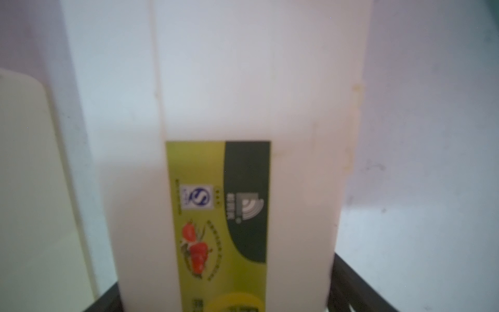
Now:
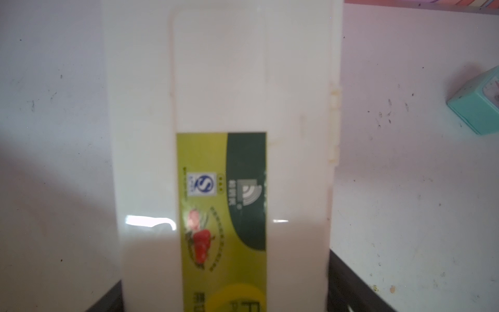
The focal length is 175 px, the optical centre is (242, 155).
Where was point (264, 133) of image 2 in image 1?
moved
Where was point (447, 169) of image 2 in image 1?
[445, 135]
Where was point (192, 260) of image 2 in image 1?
moved
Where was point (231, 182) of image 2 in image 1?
moved
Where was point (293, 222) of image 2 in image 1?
moved
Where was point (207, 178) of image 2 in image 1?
moved
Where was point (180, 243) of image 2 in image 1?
moved
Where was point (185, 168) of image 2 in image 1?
moved
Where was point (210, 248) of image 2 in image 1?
moved
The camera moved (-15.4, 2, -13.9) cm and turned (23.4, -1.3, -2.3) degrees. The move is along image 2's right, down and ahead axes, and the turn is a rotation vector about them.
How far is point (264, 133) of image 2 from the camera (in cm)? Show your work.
Match in image 1: it moved, so can't triangulate
Estimated depth ≈ 6.2 cm
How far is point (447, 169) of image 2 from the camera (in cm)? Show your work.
Match in image 1: (445, 135)
Lens distortion: small
Corrected for the turn = (445, 135) rotated by (-23.4, 1.3, 2.3) degrees = (464, 218)
Shift in y = 218 - 169 = 49 px
Pixels from centre = 218 - 155 = 63 px
Depth = (focal length × move down - pixels from centre × move ahead) / shift = (175 × 2 - 63 × (-13.9)) / 49 = (350 - (-875.7)) / 49 = 1225.7 / 49 = 25.0 cm
